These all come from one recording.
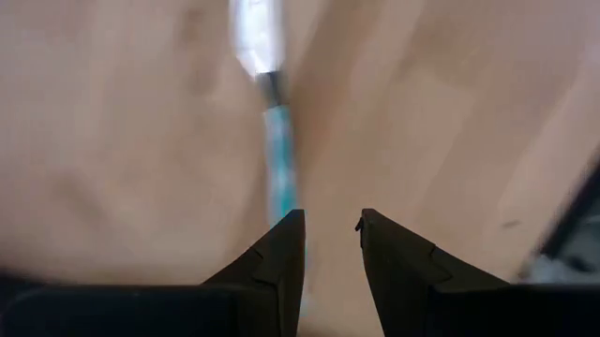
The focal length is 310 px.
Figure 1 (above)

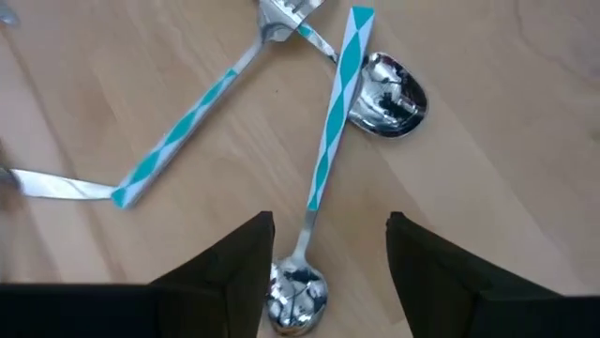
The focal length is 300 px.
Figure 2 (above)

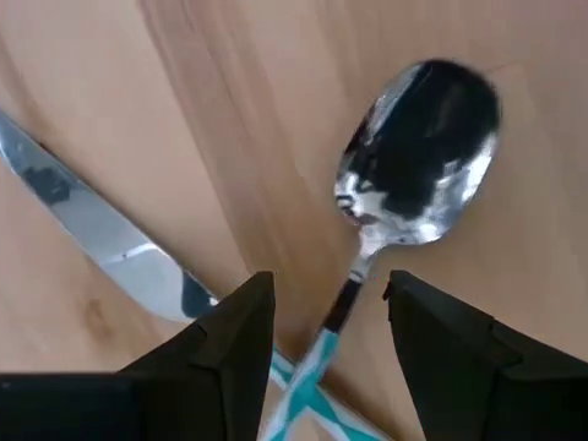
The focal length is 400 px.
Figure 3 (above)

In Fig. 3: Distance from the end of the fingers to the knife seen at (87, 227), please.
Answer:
7.5 cm
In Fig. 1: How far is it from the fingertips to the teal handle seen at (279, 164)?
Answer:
5.8 cm
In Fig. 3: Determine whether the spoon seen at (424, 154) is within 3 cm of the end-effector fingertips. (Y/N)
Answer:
N
